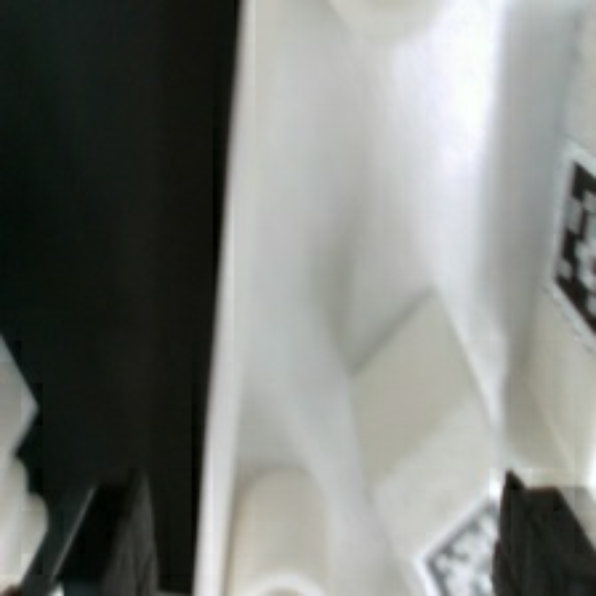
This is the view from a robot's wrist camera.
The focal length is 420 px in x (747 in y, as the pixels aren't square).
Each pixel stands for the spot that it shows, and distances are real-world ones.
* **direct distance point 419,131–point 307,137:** 3.0 cm.
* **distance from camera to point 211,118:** 11.3 cm.
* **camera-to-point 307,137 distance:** 11.3 cm.
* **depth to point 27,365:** 13.0 cm.
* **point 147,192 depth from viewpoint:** 11.7 cm.
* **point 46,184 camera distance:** 11.6 cm.
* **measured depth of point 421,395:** 11.0 cm.
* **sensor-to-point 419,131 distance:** 11.4 cm.
